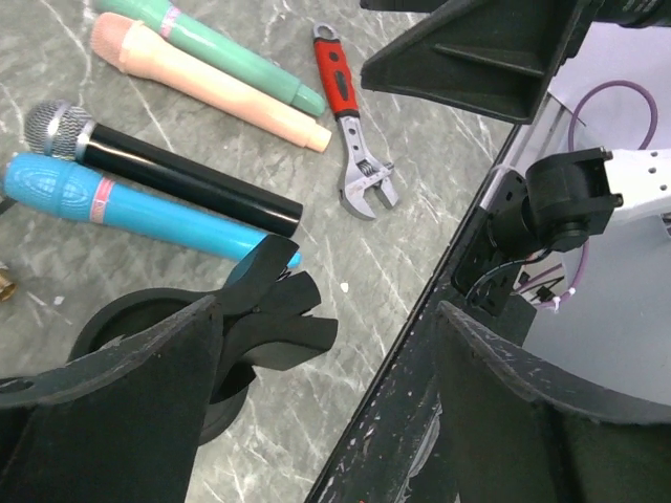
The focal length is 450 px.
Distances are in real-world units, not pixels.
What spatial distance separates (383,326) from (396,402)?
0.241 ft

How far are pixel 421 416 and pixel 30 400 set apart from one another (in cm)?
40.9

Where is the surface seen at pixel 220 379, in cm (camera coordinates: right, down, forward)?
(-4.1, 4.6, 16.3)

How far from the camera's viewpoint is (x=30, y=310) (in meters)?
0.344

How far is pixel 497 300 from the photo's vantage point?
505 millimetres

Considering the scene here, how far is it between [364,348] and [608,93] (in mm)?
524

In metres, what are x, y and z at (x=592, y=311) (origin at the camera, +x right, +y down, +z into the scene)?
(0.329, 0.077, 0.567)

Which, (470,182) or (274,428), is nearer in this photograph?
(274,428)

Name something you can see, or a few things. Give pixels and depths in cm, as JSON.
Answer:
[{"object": "black microphone", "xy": [164, 178], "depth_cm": 38.4}]

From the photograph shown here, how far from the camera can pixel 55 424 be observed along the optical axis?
0.064 metres

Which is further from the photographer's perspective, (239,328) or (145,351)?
(239,328)

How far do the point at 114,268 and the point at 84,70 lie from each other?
195mm

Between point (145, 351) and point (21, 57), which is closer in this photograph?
point (145, 351)

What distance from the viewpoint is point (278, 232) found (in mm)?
422

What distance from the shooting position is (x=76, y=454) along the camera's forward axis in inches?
2.72

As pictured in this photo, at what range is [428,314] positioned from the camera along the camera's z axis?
0.472 meters

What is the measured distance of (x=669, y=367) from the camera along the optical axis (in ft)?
1.932

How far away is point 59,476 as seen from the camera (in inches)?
2.57
